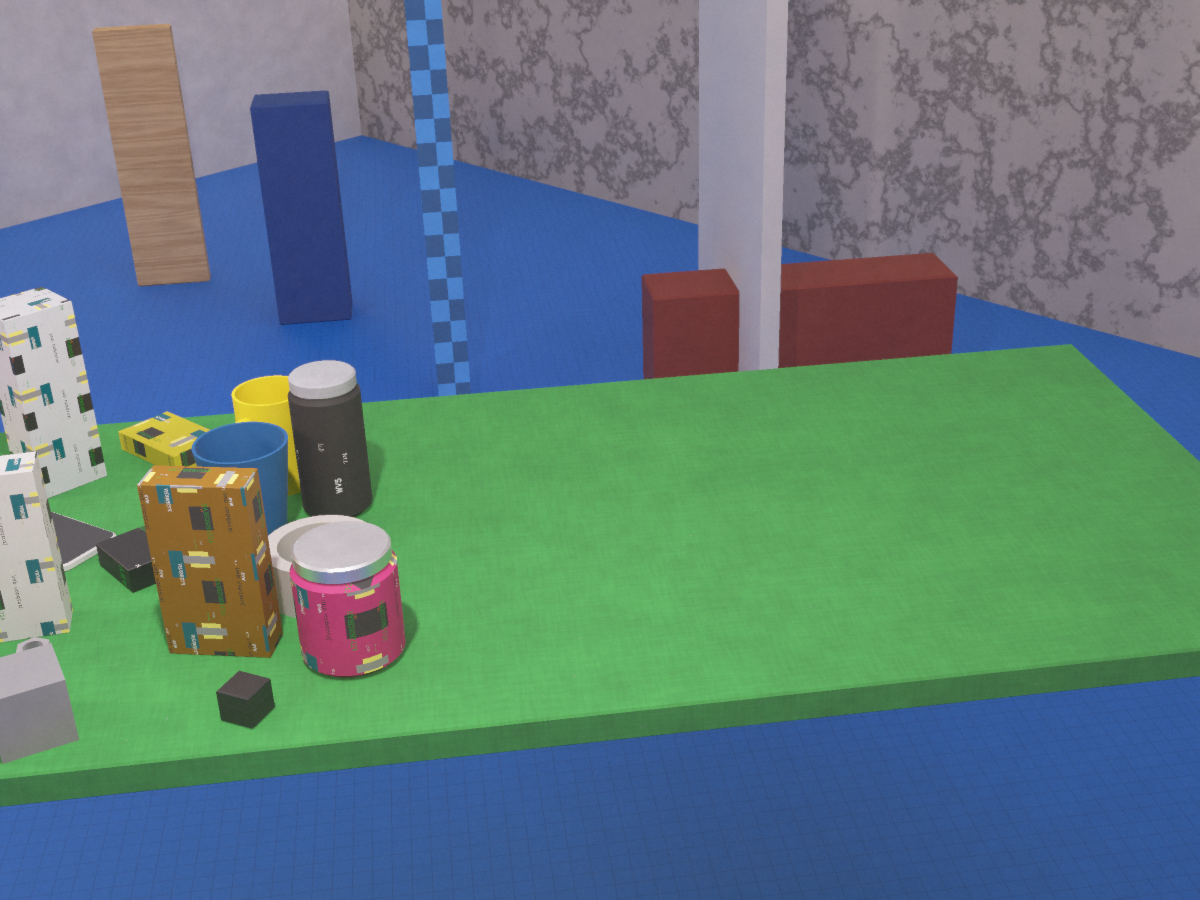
The length of the jar at (347, 599) is about 128 mm.
The real-world width of the block at (245, 699) is close to 48 mm.
The real-world width of the jar at (347, 599) is close to 85 mm.
